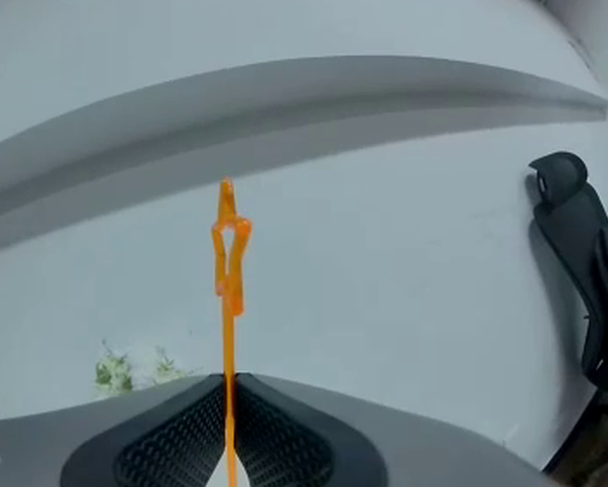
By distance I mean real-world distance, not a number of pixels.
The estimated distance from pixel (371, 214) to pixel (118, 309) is 59.2 centimetres.
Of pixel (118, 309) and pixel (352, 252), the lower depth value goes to pixel (118, 309).
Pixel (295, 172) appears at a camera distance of 60.0 centimetres.
